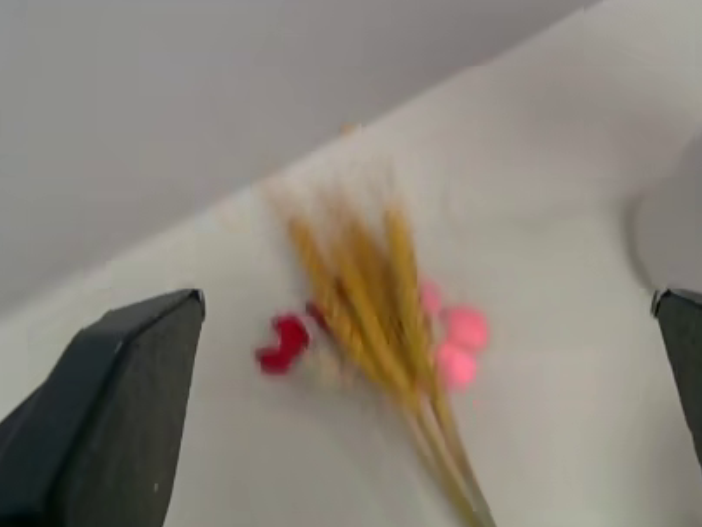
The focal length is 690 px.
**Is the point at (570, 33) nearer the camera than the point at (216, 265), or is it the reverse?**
point at (216, 265)

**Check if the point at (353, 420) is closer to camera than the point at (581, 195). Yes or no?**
Yes.

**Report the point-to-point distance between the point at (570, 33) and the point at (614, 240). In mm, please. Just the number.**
163

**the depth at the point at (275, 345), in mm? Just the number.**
276

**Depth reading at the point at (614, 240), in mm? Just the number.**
314

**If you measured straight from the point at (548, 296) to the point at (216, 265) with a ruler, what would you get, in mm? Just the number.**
145

